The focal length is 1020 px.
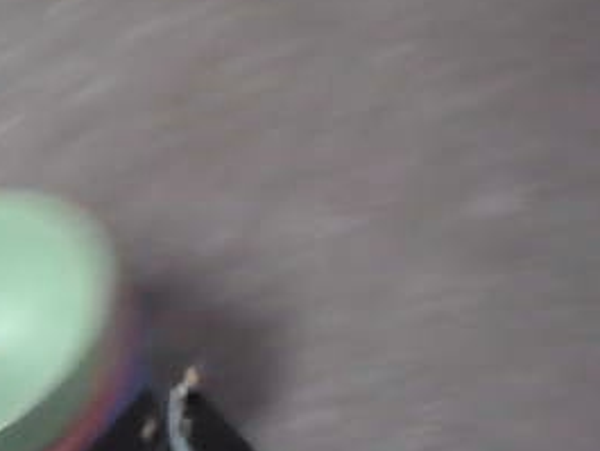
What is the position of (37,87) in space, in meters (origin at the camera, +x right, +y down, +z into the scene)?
(-0.176, -0.093, 0.669)

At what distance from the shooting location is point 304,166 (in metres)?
0.569

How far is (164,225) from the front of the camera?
55.8cm

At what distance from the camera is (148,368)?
0.495 m

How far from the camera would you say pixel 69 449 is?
1.236 ft

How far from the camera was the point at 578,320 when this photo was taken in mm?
472

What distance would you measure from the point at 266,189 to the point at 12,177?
163 millimetres

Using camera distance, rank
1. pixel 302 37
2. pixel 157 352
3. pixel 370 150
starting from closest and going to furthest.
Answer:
pixel 157 352
pixel 370 150
pixel 302 37

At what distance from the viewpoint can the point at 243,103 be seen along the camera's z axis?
61.8 centimetres

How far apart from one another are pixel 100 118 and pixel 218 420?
0.534 metres

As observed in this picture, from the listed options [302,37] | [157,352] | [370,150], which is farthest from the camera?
[302,37]

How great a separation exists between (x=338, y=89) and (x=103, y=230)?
0.163 metres

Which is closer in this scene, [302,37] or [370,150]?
[370,150]

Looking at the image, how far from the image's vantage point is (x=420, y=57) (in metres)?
0.616

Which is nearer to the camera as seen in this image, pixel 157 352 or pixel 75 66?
pixel 157 352

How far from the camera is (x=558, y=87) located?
0.576 meters

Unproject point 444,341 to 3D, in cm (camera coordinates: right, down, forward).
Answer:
(6.5, 5.2, 47.6)

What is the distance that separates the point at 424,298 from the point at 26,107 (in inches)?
12.12

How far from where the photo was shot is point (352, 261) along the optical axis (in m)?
0.517

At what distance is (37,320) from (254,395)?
107 millimetres

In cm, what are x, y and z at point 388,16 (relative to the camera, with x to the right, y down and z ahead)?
(5.4, -13.0, 64.8)

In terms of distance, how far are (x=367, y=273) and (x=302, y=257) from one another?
0.117 ft
